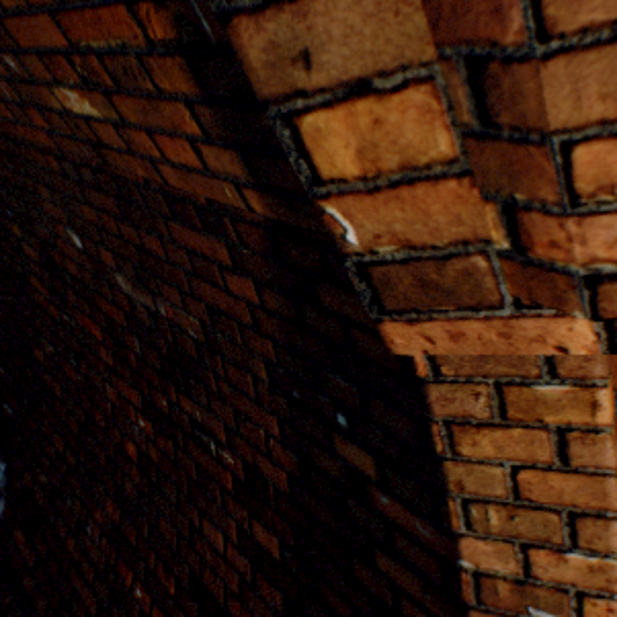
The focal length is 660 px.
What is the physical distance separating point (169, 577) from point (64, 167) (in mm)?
1704

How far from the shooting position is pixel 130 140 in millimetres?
1512

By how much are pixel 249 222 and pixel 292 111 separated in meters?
0.81

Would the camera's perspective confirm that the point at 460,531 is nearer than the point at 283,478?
Yes

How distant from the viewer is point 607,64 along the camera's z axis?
604 mm

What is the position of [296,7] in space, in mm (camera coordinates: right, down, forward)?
(-18, -302, 688)

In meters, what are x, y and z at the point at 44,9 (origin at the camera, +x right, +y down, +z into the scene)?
(-0.53, -0.59, 1.29)

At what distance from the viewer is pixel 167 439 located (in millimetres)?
2613

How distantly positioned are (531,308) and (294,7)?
1.62ft

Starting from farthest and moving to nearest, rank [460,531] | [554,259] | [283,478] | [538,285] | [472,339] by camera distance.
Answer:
[283,478] → [460,531] → [472,339] → [538,285] → [554,259]

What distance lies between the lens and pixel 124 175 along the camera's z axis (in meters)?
2.05

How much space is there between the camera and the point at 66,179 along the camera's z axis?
2.57 meters

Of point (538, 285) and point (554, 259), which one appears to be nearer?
point (554, 259)

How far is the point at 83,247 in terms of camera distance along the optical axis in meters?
2.81

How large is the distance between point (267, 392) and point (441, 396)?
91cm

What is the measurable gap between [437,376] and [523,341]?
0.53ft

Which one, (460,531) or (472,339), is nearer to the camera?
(472,339)

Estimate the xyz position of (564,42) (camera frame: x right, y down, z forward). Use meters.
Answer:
(0.21, -0.22, 0.60)

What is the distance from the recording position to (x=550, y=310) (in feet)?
3.00

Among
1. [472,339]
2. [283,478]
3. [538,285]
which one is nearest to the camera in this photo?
[538,285]

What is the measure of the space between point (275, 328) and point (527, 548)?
0.84 meters

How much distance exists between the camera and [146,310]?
2.49 metres

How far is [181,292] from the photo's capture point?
2.17 m
